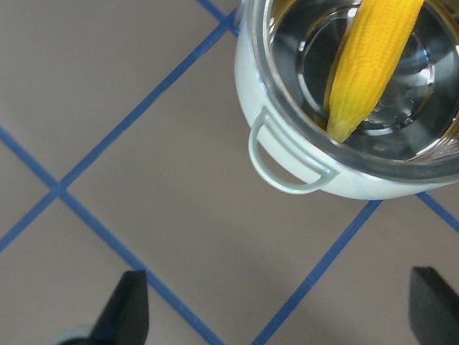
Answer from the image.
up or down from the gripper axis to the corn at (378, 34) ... up
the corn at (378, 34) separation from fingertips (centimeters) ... 27.1
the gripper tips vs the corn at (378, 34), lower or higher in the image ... lower
